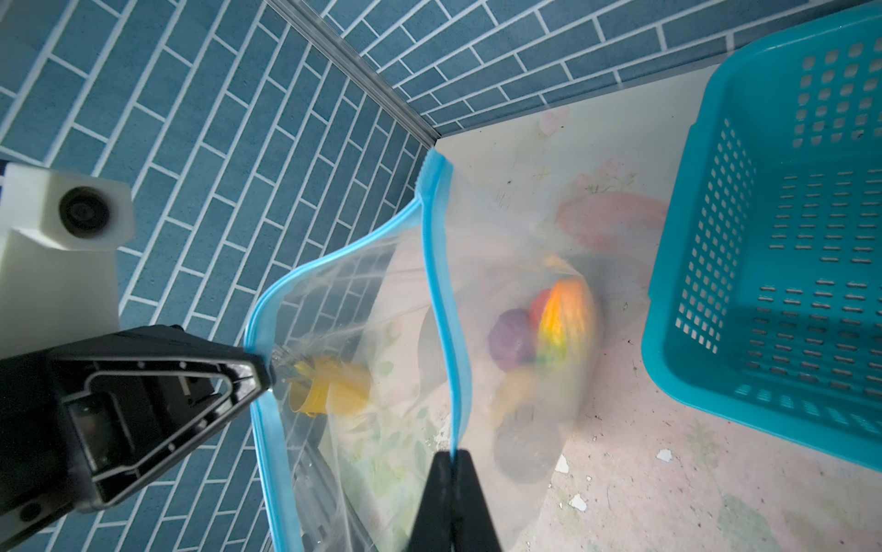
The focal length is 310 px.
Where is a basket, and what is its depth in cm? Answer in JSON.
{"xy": [764, 334], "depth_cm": 26.3}
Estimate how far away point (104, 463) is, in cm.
11.6
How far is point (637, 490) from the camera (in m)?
0.29
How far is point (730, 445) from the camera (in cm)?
25.5
